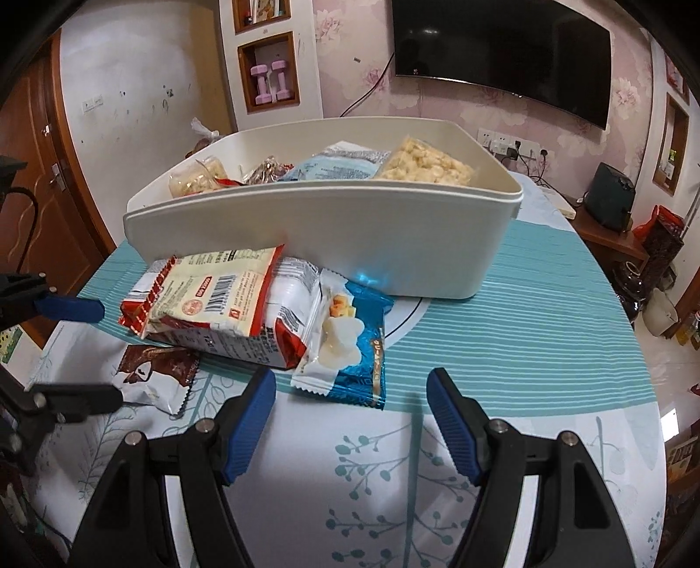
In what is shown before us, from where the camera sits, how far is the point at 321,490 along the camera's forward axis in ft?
0.35

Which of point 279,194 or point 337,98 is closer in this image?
point 279,194

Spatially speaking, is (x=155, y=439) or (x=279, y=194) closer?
(x=155, y=439)

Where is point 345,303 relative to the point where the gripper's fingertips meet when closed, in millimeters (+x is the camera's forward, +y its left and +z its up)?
(21, 4, 35)

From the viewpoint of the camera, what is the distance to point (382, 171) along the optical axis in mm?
165

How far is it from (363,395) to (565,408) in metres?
0.13

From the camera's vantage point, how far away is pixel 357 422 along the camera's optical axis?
5.14 inches

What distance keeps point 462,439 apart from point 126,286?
343mm

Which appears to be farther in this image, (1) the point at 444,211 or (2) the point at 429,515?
(1) the point at 444,211

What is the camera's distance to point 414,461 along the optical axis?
11.3 cm

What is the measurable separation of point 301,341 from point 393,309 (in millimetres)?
71

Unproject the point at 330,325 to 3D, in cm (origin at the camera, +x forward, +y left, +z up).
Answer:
(13.9, 1.1, -1.3)

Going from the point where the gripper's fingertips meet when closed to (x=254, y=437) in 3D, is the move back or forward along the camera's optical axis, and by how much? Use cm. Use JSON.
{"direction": "back", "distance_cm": 4.0}

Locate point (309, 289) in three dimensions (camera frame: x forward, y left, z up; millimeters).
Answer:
(156, 24, 7)

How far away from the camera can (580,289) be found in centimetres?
18.0

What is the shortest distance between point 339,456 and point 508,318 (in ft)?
0.47

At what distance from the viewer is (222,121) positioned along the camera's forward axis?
2096 mm

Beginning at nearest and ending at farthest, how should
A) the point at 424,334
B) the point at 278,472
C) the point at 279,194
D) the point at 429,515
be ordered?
the point at 429,515 → the point at 278,472 → the point at 279,194 → the point at 424,334

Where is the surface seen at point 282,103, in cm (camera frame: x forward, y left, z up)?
(98.2, 32.0, 93.2)

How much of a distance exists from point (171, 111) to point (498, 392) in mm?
2647

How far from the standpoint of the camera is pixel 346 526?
92 mm

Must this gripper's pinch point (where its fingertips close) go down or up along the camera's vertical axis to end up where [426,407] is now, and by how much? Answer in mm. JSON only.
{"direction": "down", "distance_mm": 21}

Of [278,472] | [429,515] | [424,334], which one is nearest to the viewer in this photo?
[429,515]

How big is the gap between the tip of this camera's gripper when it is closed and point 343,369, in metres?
0.005

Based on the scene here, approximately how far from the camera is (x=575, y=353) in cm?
14.0

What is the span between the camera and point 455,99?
89.6 centimetres

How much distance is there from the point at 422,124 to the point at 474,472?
35.9cm
